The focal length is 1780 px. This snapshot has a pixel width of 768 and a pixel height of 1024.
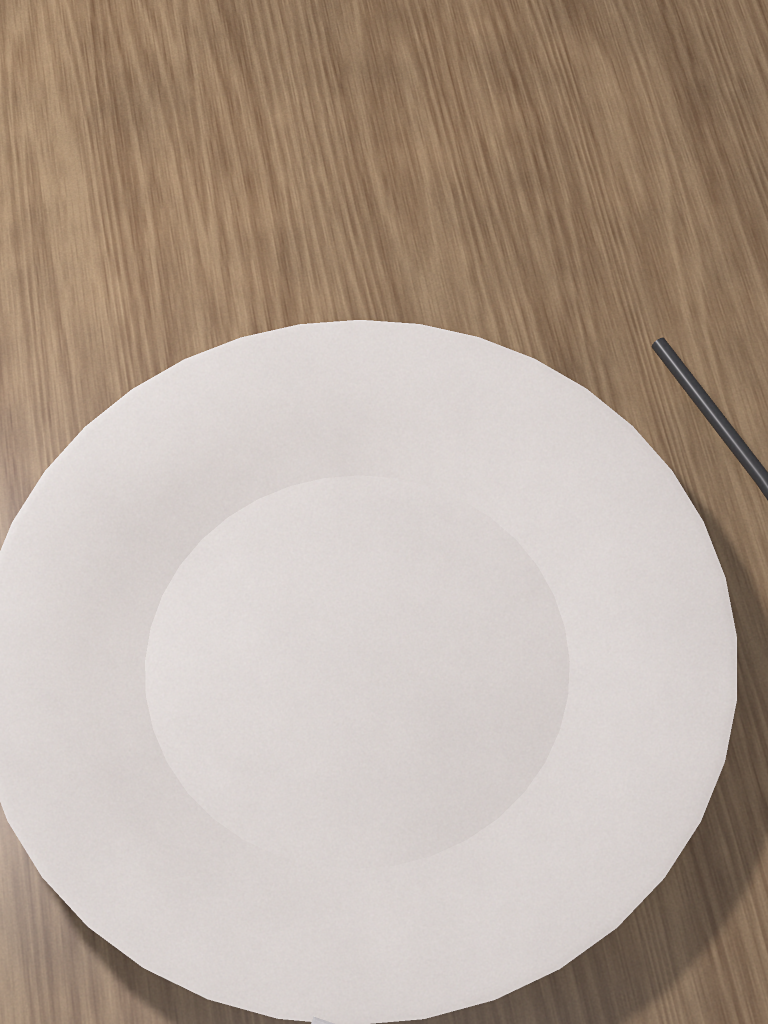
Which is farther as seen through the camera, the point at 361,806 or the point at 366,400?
the point at 366,400

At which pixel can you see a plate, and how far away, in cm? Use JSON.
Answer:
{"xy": [359, 672], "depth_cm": 58.1}

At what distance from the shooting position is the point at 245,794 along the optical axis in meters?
0.562

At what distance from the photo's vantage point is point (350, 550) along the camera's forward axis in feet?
1.975

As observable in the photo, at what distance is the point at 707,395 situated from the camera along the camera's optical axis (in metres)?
0.628

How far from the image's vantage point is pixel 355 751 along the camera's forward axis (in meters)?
0.569

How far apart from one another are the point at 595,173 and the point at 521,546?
165 mm

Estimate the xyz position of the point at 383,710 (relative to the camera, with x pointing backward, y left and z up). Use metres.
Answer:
(-0.575, 0.000, -0.064)

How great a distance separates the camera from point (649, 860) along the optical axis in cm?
53.3

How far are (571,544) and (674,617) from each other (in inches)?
1.76

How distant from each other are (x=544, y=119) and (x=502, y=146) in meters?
0.021

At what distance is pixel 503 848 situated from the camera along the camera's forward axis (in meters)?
0.550

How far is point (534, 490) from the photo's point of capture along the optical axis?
60.6 centimetres

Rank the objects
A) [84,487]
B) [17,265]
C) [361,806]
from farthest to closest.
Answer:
[17,265]
[84,487]
[361,806]

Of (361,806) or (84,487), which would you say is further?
(84,487)

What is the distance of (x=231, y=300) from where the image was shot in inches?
25.77

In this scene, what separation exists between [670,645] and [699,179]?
202 mm

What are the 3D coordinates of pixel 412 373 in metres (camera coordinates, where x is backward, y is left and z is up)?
(-0.619, -0.010, 0.048)
